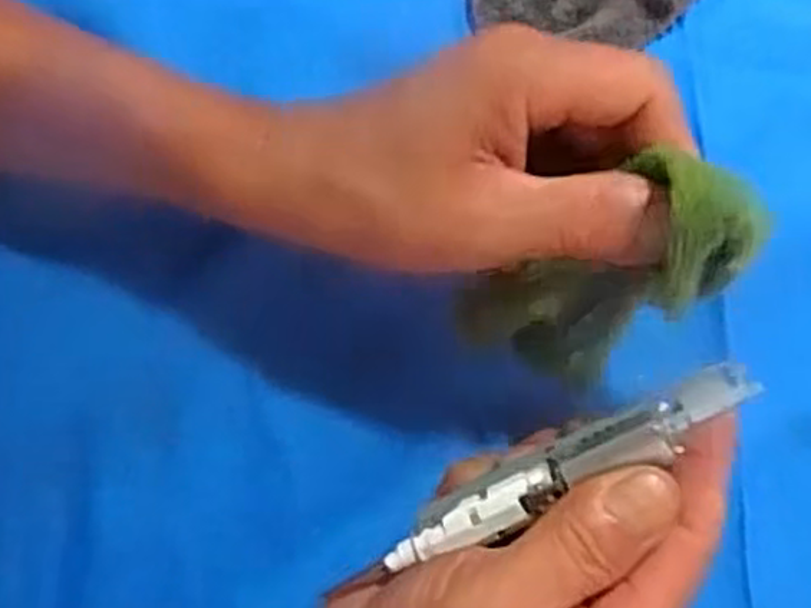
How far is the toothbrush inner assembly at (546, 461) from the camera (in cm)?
29.0
